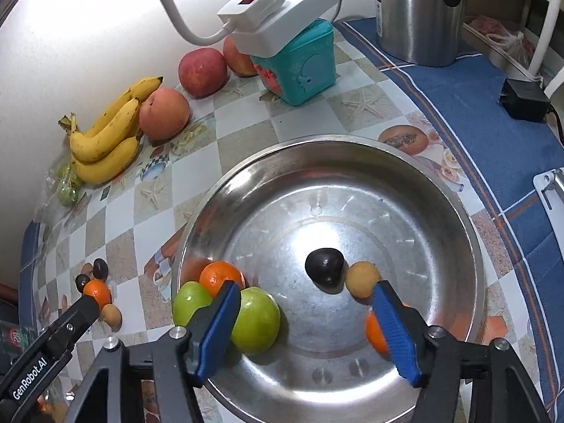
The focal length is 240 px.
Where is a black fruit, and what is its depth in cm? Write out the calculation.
Pixel: (324, 263)
Opposite edges: (304, 263), (342, 270)
Size in pixels = sqrt((342 - 304)^2 + (270 - 263)^2) = 39 px
True size ≈ 2.8 cm
Distance from the camera = focal length * true size / size in pixels = 240 * 2.8 / 39 = 17.2 cm
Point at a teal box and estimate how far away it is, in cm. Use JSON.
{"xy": [302, 68], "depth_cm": 21.0}
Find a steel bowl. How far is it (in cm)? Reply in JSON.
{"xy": [352, 195], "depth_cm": 20.3}
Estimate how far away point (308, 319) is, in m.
0.177
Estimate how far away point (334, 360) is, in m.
0.162
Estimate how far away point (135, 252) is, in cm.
23.0
